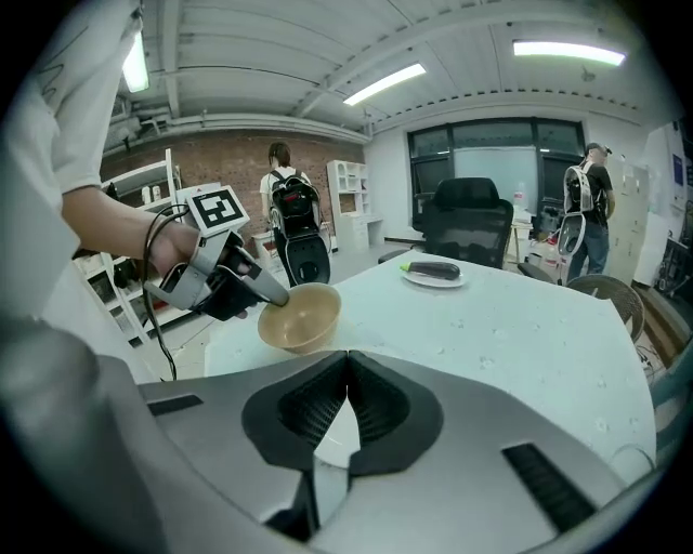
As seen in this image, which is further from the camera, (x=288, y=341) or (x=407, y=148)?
(x=407, y=148)

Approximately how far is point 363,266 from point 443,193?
71.47 inches

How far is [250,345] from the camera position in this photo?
25.4 centimetres

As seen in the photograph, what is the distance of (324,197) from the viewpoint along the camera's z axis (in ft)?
10.46

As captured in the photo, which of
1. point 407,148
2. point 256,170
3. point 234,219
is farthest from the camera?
point 407,148

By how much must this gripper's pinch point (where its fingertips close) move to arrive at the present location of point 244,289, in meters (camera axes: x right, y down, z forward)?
(-0.134, -0.028, 0.090)

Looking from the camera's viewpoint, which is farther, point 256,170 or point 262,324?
point 256,170

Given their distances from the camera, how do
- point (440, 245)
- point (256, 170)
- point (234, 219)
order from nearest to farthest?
point (234, 219) < point (440, 245) < point (256, 170)

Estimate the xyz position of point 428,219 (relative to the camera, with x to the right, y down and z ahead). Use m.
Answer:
(0.467, -0.306, 0.894)

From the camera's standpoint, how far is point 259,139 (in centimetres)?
209.4

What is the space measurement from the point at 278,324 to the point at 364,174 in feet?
13.13

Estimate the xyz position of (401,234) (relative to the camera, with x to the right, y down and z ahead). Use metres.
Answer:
(1.185, -0.834, 3.612)

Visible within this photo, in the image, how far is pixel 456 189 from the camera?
0.76 meters

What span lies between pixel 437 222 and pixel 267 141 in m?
3.02

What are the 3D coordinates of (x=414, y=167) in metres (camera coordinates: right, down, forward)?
(1.436, -2.299, 3.152)

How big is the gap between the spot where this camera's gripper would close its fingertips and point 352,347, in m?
0.15

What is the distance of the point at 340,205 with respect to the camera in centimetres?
333.0

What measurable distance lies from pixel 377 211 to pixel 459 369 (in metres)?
4.04

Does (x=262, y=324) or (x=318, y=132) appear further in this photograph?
(x=318, y=132)

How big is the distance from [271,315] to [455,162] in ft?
12.68

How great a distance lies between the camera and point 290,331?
231 millimetres

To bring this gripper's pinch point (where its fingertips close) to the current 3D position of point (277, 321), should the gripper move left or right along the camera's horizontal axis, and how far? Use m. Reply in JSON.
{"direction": "left", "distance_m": 0.099}

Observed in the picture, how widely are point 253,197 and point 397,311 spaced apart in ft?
9.44

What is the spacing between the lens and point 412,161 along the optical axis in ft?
10.24

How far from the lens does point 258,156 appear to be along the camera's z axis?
217.0 centimetres

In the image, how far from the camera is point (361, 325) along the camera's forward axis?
29.4 centimetres

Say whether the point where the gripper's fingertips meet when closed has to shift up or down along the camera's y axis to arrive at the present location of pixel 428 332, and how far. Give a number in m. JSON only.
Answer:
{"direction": "down", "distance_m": 0.052}
